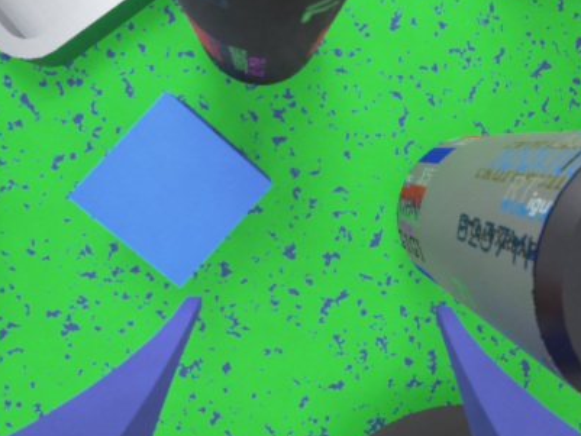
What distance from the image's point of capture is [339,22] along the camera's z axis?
0.621 ft

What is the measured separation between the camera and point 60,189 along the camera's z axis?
0.633 ft

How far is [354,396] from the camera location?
0.219 metres

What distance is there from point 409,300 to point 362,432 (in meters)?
0.067

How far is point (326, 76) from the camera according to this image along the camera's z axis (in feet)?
0.633

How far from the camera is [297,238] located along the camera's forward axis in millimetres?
204

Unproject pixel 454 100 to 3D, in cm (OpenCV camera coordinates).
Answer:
(7.9, -5.6, 19.9)

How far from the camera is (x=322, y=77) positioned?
7.59 inches

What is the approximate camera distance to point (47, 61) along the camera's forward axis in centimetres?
17.4

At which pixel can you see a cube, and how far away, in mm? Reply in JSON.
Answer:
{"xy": [173, 189], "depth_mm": 150}

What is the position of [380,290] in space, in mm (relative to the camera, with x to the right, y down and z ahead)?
(44, 34, 211)

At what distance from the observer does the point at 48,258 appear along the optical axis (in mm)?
198
